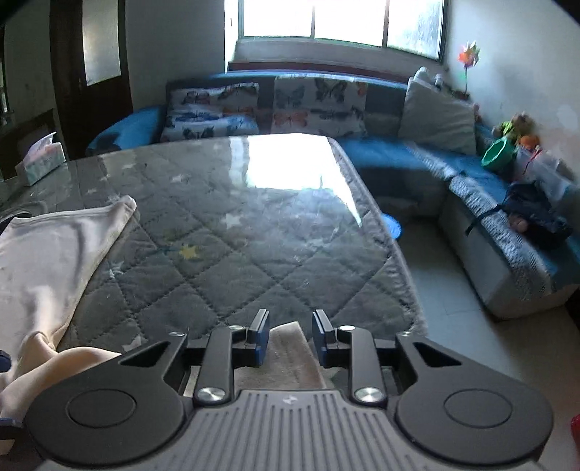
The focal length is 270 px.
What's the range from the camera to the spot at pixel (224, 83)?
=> 1.49 m
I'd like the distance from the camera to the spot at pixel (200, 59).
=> 1.47 m
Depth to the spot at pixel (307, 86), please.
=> 1.46 m
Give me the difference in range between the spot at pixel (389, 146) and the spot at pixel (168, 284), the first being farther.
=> 1.23 m
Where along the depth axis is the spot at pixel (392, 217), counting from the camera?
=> 1.38 m
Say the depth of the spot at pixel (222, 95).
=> 1.47 m
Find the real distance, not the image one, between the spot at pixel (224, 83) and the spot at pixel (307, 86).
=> 0.55 m
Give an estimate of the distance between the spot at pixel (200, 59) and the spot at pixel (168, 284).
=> 1.94 m
